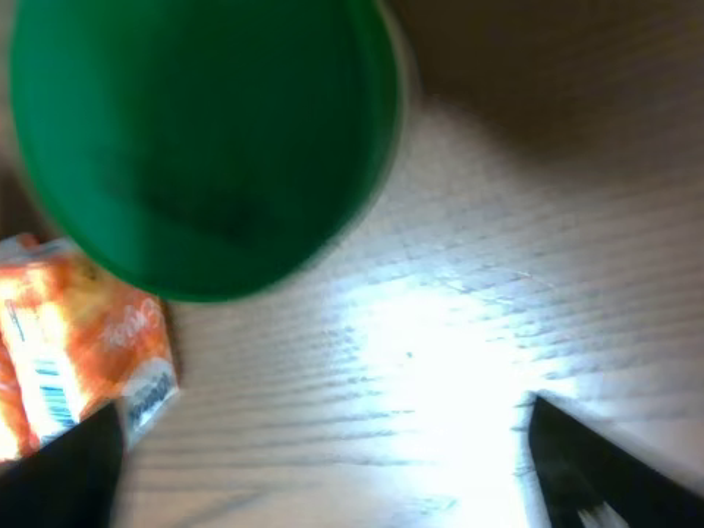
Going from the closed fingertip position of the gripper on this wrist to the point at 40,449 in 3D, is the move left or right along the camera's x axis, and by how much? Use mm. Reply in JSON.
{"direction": "left", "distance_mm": 40}

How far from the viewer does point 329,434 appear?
0.612 feet

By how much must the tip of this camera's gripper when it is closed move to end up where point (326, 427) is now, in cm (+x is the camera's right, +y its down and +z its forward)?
(-0.3, 2.9, 9.1)

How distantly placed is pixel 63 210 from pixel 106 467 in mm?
45

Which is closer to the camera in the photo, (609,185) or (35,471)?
(35,471)

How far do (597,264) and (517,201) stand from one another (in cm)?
3.0

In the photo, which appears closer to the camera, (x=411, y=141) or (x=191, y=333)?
(x=411, y=141)

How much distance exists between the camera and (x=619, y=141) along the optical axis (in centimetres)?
13.5

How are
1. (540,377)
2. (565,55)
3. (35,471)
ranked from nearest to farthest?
(35,471) < (565,55) < (540,377)

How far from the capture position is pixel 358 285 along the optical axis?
0.539 feet

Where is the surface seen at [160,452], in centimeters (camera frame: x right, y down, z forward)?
(-8.7, 8.6, 21.0)

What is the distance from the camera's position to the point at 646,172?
0.136 m

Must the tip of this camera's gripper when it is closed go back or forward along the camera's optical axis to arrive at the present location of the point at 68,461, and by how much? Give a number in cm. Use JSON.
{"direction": "back", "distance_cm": 2.6}

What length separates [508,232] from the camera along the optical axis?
0.149 metres

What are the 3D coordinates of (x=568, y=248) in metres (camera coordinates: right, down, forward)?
(0.064, -0.005, 0.147)

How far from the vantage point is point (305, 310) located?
0.172m

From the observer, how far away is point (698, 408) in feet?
0.504

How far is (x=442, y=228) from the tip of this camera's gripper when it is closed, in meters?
0.082

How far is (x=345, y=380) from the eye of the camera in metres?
0.177

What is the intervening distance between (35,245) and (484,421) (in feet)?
0.614

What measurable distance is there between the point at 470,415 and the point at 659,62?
12.0cm

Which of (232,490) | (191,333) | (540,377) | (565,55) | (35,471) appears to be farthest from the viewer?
(232,490)

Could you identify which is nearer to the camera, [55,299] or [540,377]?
[55,299]

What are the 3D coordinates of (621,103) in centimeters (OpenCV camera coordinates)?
(7.2, -4.3, 13.2)

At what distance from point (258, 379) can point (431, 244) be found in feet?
0.284

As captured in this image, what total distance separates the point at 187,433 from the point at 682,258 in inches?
7.56

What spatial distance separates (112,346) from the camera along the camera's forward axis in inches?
6.03
